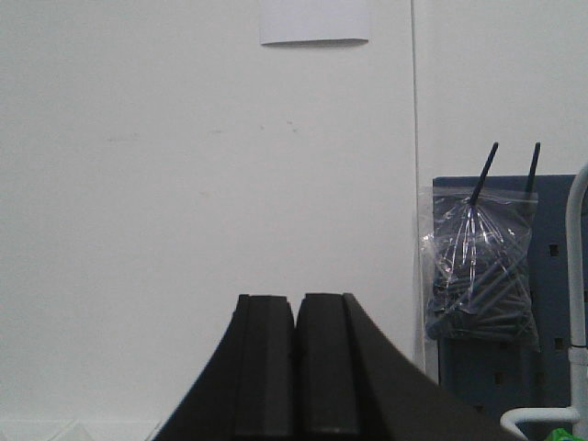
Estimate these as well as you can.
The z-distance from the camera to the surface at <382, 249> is 85 centimetres.
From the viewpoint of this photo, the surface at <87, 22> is 88 centimetres away.
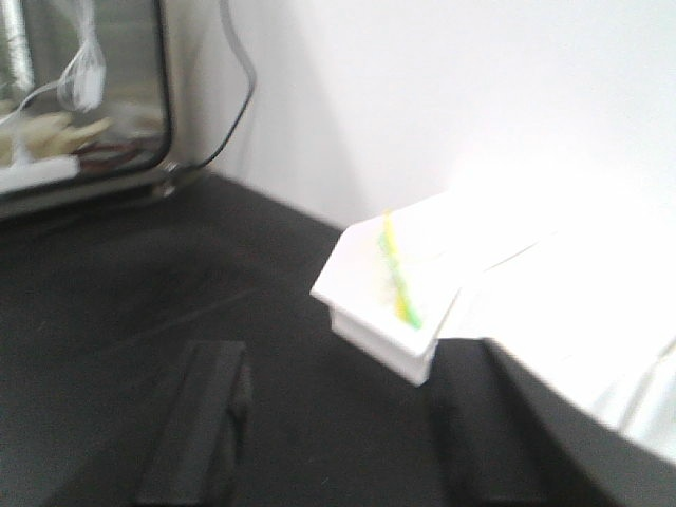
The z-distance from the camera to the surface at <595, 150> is 55 centimetres.
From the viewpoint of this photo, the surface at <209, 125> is 109 centimetres away.
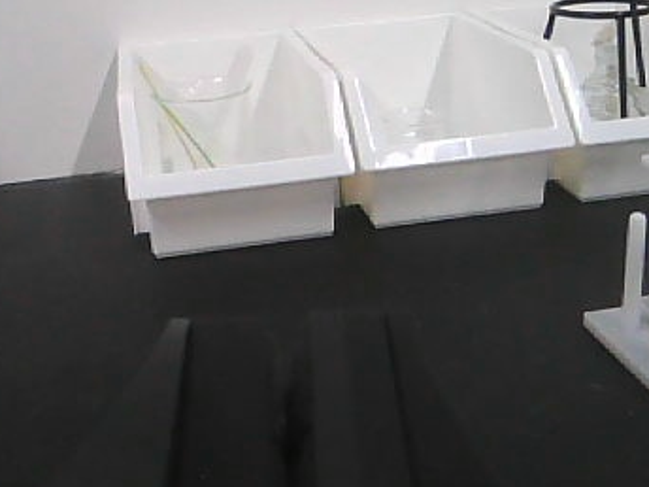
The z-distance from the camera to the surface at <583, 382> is 49 centimetres.
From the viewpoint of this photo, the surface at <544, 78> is 68 centimetres away.
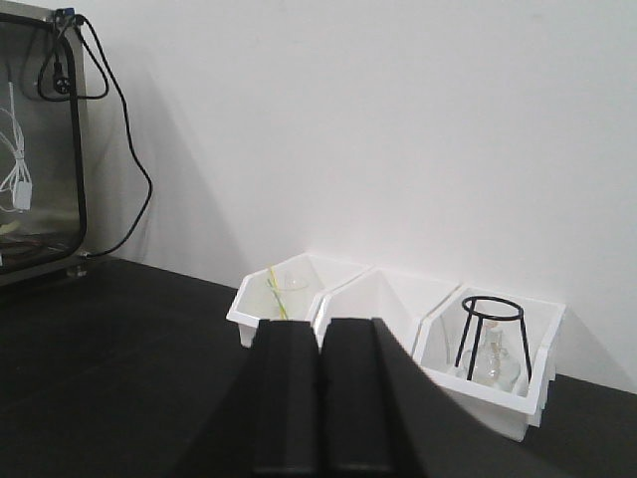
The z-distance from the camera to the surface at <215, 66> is 105 centimetres.
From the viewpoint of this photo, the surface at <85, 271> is 118 centimetres away.
